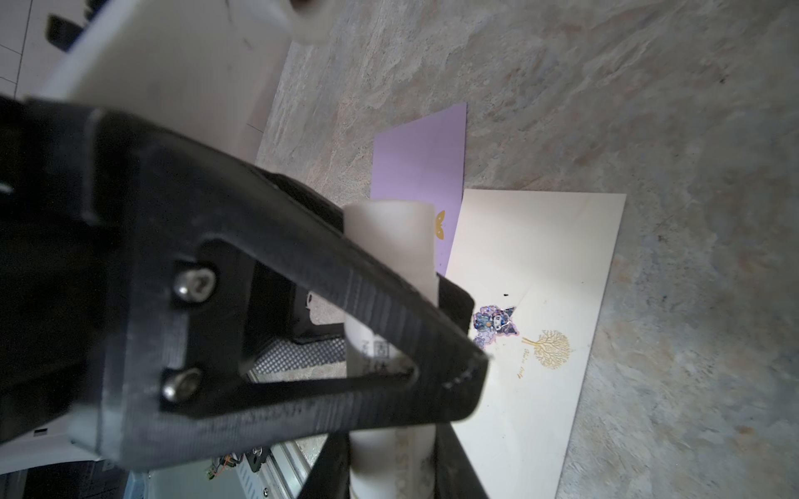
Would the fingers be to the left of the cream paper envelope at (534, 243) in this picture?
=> yes
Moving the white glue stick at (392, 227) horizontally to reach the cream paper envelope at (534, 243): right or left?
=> right
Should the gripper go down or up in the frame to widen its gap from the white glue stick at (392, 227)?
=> down
